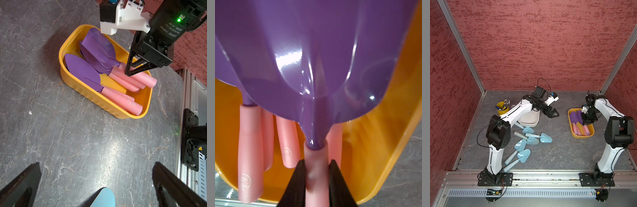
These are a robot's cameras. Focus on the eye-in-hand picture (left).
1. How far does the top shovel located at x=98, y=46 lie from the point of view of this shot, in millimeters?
280 millimeters.
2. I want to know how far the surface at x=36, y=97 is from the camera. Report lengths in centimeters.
24.8 centimeters.
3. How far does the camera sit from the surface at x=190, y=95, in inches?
21.1 inches.
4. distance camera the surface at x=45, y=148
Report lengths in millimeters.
228 millimeters.
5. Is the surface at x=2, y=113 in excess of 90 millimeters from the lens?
Yes.
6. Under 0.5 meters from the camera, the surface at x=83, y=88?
Yes.
